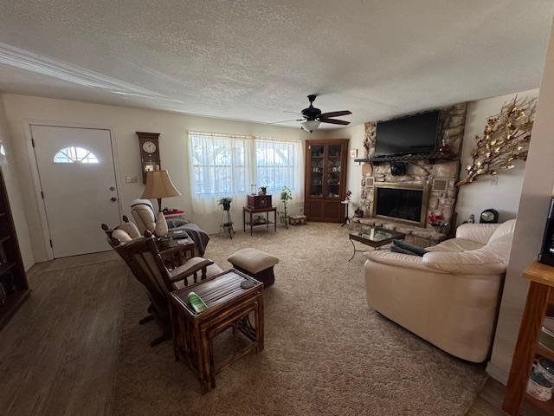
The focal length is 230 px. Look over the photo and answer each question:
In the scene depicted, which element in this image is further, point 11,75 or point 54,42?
point 11,75

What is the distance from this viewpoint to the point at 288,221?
5.71 m

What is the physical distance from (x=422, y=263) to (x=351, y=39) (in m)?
1.86

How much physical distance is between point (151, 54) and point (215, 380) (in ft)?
8.83

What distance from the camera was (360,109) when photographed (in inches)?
157

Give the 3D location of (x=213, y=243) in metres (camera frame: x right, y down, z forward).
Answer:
(-1.21, 0.67, 4.32)

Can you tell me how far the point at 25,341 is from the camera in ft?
6.17

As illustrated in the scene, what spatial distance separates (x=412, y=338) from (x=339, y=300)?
72cm

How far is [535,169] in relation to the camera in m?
1.30

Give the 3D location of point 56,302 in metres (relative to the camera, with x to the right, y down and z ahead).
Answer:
(-2.35, 1.01, 2.42)

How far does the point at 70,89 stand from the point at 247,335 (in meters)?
3.68

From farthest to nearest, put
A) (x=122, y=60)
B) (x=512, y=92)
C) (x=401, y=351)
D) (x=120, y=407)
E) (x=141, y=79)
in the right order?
1. (x=512, y=92)
2. (x=141, y=79)
3. (x=122, y=60)
4. (x=401, y=351)
5. (x=120, y=407)

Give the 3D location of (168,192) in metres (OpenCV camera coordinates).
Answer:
(-1.37, -0.19, 2.86)

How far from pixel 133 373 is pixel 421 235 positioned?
4.28m

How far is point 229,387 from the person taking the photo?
1.48 metres

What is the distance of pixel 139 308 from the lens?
2.33 m

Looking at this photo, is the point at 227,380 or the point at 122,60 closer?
the point at 227,380

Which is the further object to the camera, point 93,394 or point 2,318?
point 2,318

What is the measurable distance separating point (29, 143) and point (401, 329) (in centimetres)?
517

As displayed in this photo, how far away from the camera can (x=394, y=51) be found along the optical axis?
6.60 ft

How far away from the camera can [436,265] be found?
1636mm

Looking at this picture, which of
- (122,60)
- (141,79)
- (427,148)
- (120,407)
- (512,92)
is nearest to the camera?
(120,407)

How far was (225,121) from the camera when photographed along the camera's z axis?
15.6 ft
